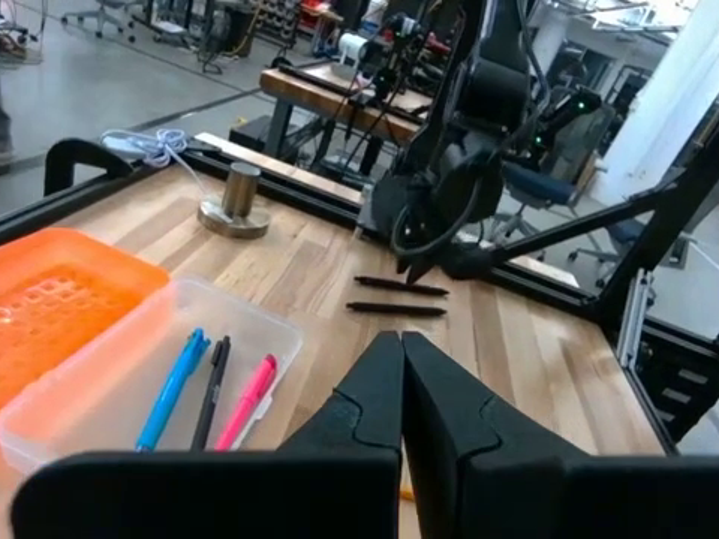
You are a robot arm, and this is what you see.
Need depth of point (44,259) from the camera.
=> roughly 17.9 inches
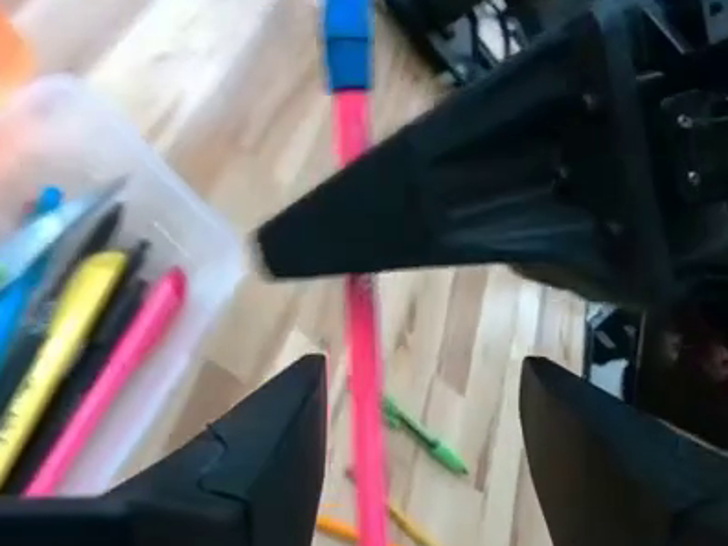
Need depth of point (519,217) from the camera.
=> roughly 4.9 inches
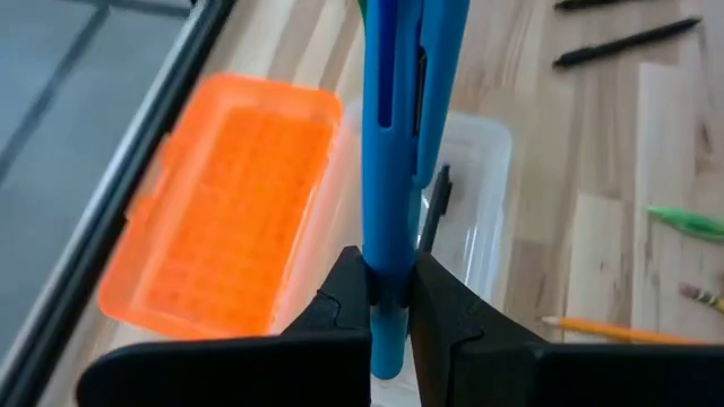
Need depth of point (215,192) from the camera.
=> roughly 12.6 inches
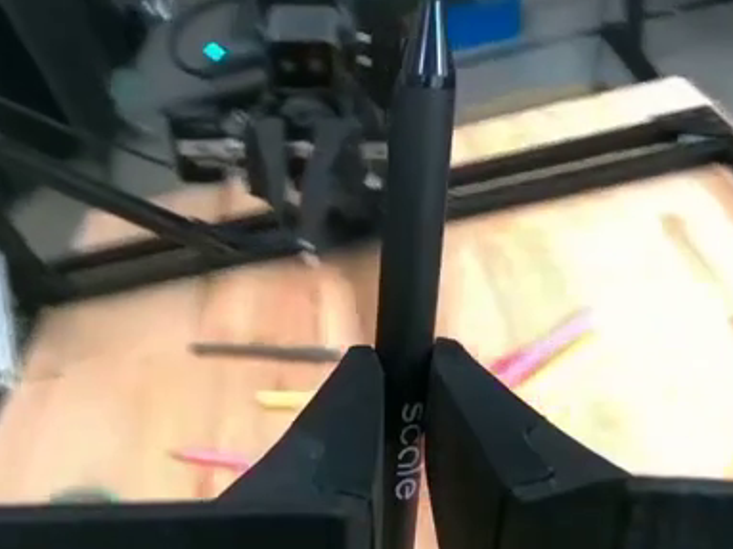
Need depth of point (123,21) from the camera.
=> roughly 118.7 inches
